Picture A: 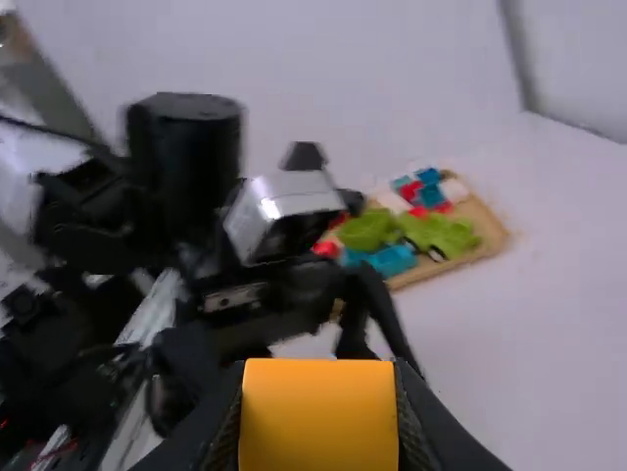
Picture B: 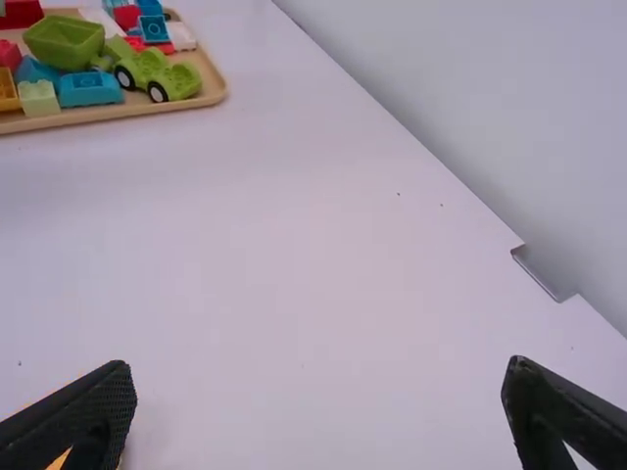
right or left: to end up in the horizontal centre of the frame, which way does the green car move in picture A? left
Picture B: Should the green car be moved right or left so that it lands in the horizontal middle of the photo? right
